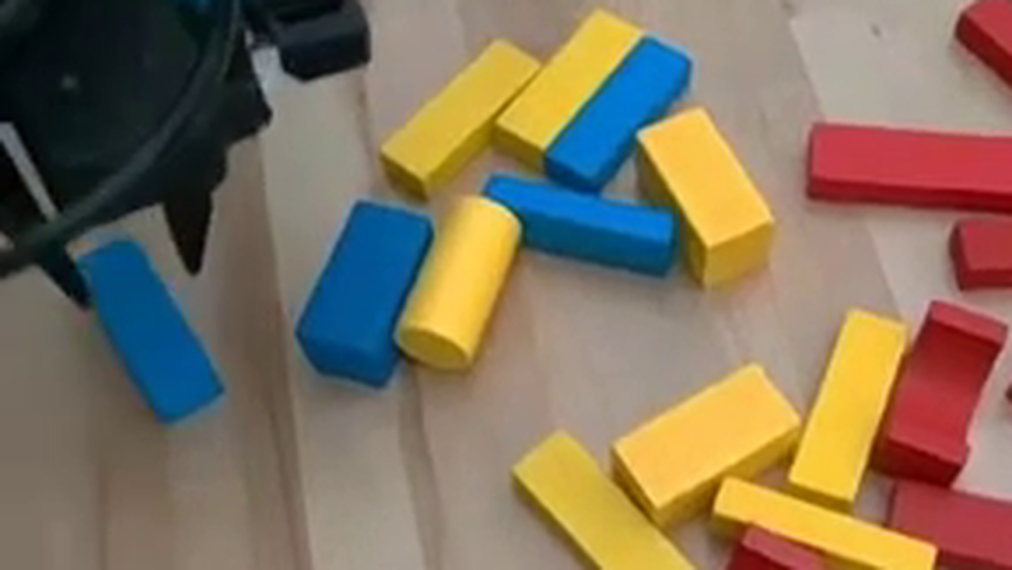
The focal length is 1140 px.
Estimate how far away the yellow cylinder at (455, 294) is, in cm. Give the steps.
True size ≈ 6.7 cm
Edges: (426, 365), (493, 204)
Apparent size = √((493 - 426)² + (365 - 204)²) = 174 px
Distance = focal length × true size / apparent size = 1140 × 6.7 / 174 = 43.9 cm
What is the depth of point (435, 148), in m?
0.461
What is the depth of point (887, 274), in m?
0.455
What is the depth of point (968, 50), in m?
0.502
